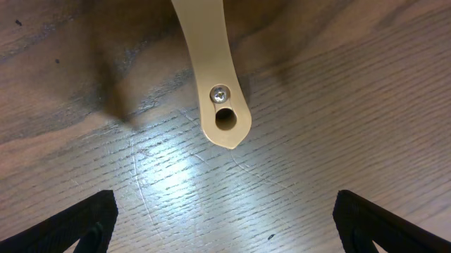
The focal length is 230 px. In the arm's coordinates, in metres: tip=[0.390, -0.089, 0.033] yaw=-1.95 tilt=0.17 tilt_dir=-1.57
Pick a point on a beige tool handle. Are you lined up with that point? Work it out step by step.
Beige tool handle: pixel (226, 119)
Spot straight below the gripper: (211, 158)
Gap right in the image ≈ 0.006 m
Gap up in the image ≈ 0.028 m
Image right, in the arm's axes = (cos(yaw), sin(yaw)) = (cos(-1.95), sin(-1.95)) = (-0.370, -0.929)
Image up, in the arm's axes = (-sin(yaw), cos(yaw)) = (0.929, -0.370)
Move = gap right × image right + gap up × image up = 0.006 × (-0.370, -0.929) + 0.028 × (0.929, -0.370) = (0.024, -0.016) m
New position = tip + move = (0.390, -0.089) + (0.024, -0.016) = (0.414, -0.105) m
Distance to move = √(0.024² + (-0.016)²) = 0.029 m
Lined up (within 0.02 m)? 0.029 ≥ 0.02, so no
